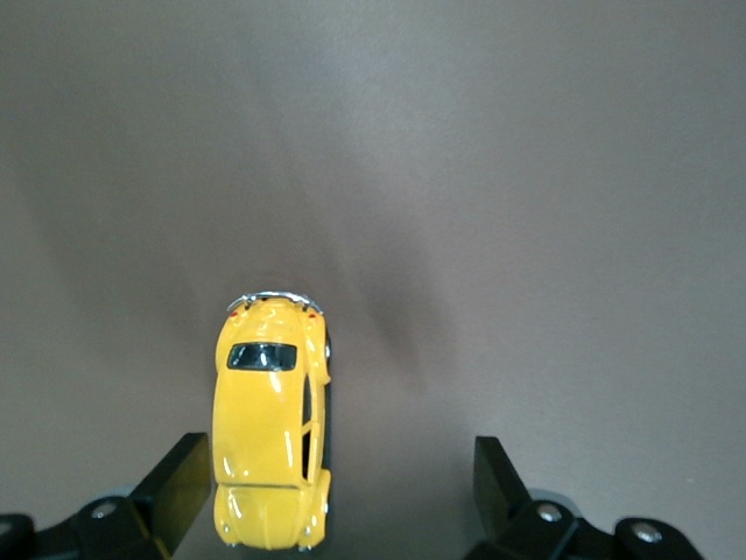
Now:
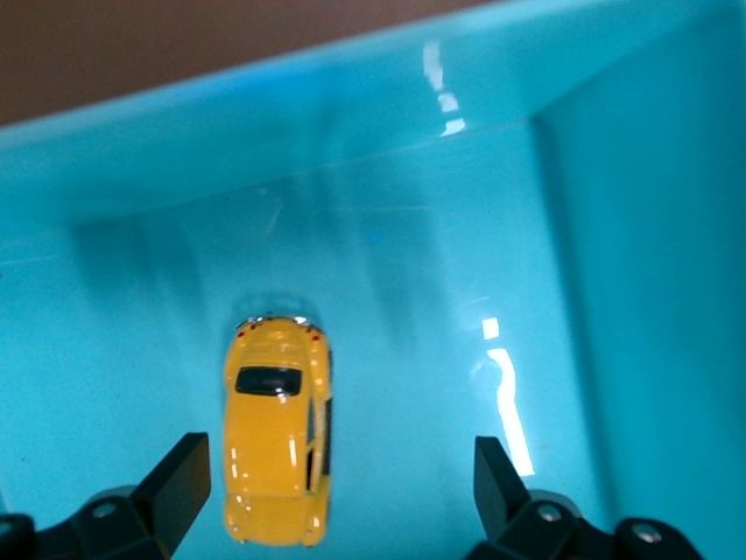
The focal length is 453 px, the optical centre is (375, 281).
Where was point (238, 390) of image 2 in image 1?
moved
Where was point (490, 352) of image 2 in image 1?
out of view
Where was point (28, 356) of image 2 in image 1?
out of view
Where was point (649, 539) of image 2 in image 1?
on the gripper
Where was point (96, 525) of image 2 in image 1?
on the gripper
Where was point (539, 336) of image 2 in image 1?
out of view
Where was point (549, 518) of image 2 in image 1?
on the gripper
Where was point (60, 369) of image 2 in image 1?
out of view
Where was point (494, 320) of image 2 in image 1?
out of view
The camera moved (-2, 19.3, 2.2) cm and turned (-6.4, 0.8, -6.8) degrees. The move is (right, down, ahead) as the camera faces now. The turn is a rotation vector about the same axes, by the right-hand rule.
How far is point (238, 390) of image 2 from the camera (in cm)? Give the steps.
Match in image 1: it moved, so can't triangulate
Estimated depth: about 18.3 cm
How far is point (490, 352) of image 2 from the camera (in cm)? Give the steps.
Match in image 1: out of view, so can't triangulate
Estimated depth: about 21.2 cm
